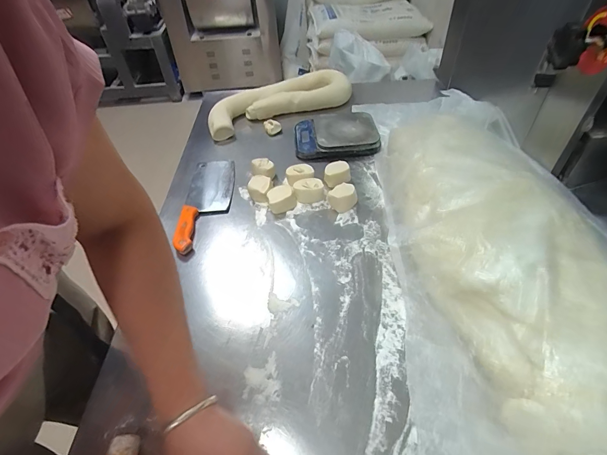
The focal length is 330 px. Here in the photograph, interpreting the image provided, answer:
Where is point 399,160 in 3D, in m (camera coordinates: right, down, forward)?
(0.194, -0.136, 0.679)

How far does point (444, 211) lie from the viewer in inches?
20.30

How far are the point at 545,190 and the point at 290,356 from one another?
464 millimetres

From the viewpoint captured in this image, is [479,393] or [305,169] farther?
[305,169]

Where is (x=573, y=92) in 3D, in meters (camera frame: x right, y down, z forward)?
(0.493, -0.248, 0.611)

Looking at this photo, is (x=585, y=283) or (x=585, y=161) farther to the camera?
(x=585, y=161)

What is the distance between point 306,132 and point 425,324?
1.884 ft

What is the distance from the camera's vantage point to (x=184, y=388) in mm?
330

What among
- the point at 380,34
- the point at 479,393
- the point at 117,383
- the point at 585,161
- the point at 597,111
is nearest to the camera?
the point at 479,393

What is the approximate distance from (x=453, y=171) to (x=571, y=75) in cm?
26.1

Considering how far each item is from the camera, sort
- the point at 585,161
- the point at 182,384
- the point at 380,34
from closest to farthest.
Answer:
the point at 182,384 < the point at 585,161 < the point at 380,34

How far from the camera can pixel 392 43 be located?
7.435 ft

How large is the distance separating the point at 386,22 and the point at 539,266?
2.445 meters

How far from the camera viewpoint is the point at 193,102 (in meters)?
2.655

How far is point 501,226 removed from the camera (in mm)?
471

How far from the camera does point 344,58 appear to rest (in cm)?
184.0

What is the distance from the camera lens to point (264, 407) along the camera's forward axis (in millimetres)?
421

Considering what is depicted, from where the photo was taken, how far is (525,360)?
1.260 ft

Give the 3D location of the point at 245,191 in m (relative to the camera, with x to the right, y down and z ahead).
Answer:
(-0.124, -0.078, 0.714)

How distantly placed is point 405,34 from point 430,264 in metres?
2.359

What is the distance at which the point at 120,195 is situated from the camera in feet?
1.016

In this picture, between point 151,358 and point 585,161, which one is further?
point 585,161

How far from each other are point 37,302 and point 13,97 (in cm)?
13.8
